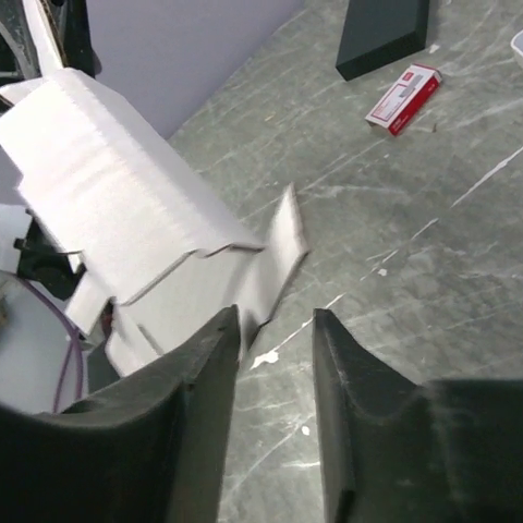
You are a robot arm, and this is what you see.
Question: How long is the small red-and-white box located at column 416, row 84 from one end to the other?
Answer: 7.4 cm.

